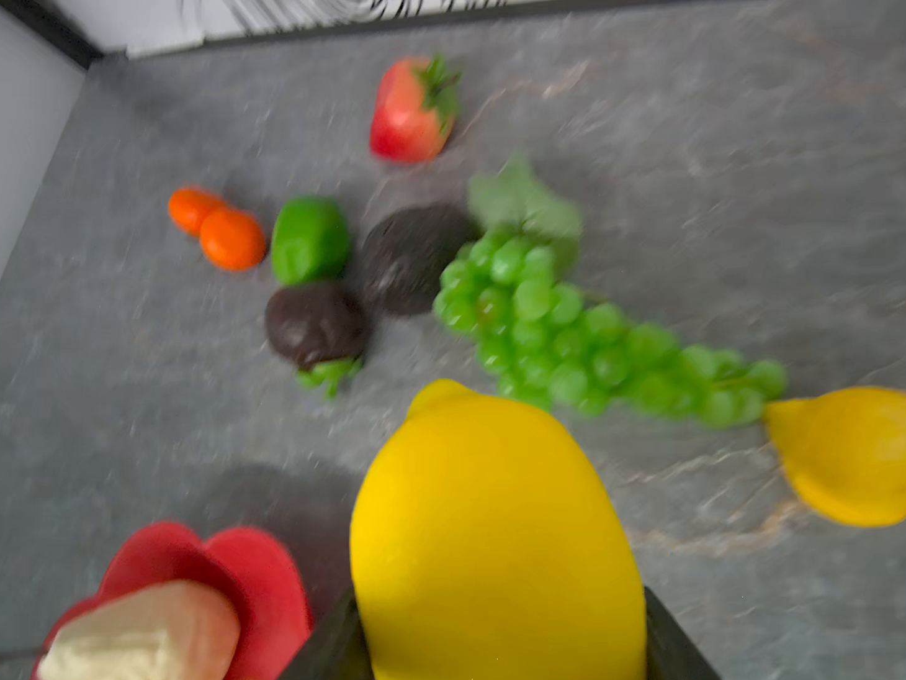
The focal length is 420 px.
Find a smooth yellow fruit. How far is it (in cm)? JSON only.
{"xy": [497, 578], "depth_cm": 7.0}
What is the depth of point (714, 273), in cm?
23.6
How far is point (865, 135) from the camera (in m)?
0.228
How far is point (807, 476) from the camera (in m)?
0.177
